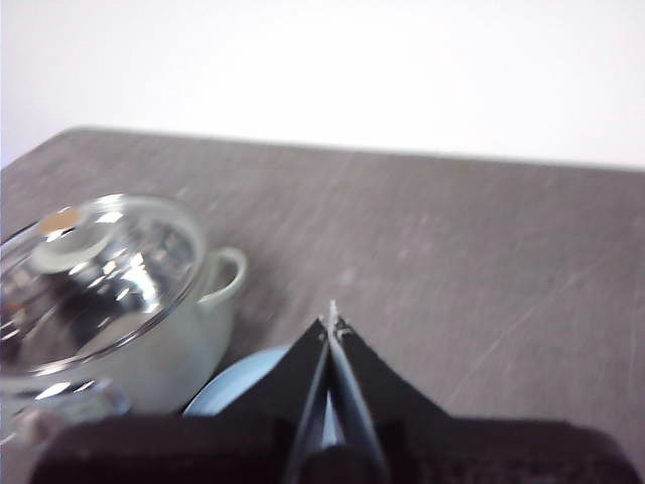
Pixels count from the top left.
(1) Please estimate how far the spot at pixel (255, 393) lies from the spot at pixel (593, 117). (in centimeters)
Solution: Somewhere around 77.4 cm.
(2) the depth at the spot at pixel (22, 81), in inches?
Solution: Estimated at 40.0 in.
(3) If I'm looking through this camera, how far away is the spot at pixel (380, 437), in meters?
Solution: It's about 0.070 m away.
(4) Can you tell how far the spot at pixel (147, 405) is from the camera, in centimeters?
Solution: Looks like 40.7 cm.
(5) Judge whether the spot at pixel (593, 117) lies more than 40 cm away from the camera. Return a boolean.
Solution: True
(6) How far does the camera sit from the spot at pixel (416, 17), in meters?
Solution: Estimated at 0.698 m.
